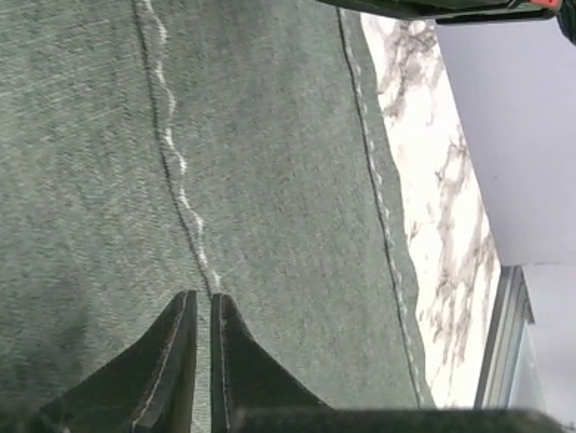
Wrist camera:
From the camera, how far is the surface at <513, 27>? Reply in plain English.
About 489 mm.
From the camera, how far is the surface at <89, 291>? Reply in plain English.
About 160 mm.
From the camera, how far is the surface at <517, 212>? Reply in plain English.
About 606 mm.
From the camera, how far is the surface at <34, 194>? Reply in plain English.
About 145 mm.
From the camera, how far is the surface at <440, 77>? Reply in plain English.
About 488 mm.
